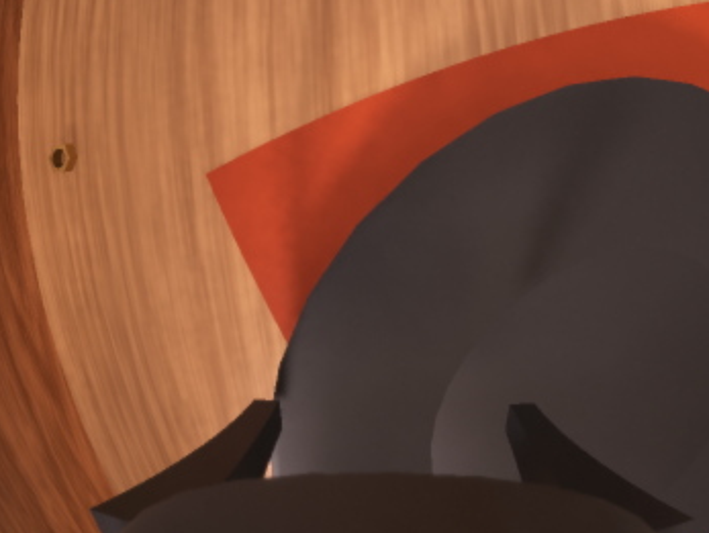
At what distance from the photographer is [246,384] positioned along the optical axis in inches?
5.50

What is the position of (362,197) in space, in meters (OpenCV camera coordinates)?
(0.002, -0.020, 0.121)

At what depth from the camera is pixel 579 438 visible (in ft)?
0.44

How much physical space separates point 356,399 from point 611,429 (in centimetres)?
10.4

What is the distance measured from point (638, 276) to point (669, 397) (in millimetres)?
60

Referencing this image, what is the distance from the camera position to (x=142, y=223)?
0.13m

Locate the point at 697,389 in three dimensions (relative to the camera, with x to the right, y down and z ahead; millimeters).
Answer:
(144, 53, 128)

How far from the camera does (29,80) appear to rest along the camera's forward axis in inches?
4.54

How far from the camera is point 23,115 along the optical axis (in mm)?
119

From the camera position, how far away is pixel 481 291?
0.386ft

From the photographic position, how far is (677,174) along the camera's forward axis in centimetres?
10.0

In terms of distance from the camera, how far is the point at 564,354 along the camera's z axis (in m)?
0.13

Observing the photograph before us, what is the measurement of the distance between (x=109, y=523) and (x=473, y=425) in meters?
0.12
